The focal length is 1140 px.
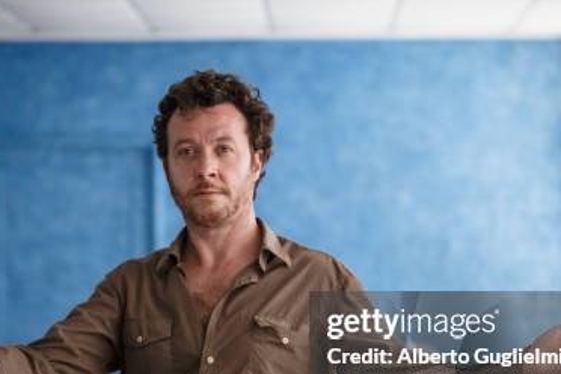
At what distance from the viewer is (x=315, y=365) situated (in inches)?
75.4

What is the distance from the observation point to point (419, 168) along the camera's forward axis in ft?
23.2

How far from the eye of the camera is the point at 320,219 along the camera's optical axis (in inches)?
278

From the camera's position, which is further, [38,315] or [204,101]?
[38,315]

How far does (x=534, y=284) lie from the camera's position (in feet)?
23.1

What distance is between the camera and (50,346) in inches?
75.8

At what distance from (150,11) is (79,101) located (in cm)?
102

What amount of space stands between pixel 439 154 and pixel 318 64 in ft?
3.04

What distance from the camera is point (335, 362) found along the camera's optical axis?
1.92 meters

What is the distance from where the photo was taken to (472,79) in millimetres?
7093

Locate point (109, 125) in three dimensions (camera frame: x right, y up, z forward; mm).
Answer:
(-1069, 382, 7119)

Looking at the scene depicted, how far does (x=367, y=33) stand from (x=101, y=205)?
1955 mm

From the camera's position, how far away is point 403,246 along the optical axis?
7058 mm

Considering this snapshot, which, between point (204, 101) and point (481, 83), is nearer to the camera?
point (204, 101)

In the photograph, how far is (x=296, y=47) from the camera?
23.3ft

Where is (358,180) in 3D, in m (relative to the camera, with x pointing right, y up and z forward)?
(0.48, 0.04, 7.09)

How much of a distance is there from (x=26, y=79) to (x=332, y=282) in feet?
18.0

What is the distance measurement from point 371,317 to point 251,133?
0.38m

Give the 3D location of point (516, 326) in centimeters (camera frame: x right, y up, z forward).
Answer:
(41, -24, 201)

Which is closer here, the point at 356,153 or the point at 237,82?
the point at 237,82

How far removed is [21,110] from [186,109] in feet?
17.6
